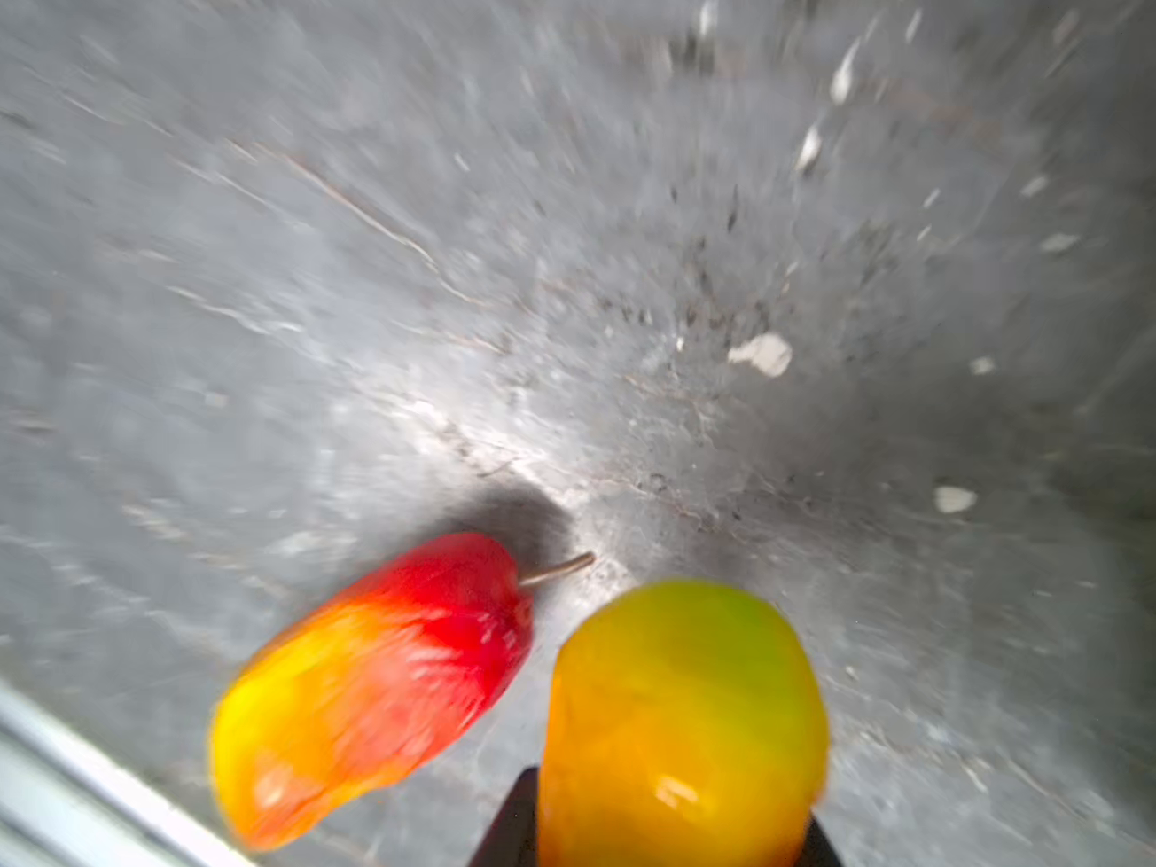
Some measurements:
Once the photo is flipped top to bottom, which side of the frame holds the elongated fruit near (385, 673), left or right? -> Left.
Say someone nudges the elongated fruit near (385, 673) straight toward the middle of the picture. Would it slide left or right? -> Right.
